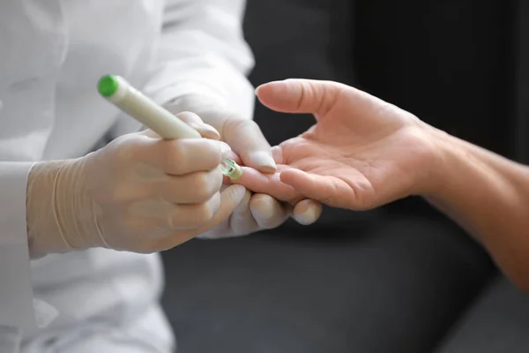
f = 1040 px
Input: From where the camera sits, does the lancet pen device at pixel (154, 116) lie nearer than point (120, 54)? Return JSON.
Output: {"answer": true}
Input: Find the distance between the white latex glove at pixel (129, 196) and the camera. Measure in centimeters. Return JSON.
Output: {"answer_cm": 82.8}
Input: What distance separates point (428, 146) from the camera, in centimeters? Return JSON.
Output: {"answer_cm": 107.9}
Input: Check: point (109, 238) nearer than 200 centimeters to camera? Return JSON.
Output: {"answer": true}
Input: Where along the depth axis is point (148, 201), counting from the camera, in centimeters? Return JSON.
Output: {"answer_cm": 83.2}
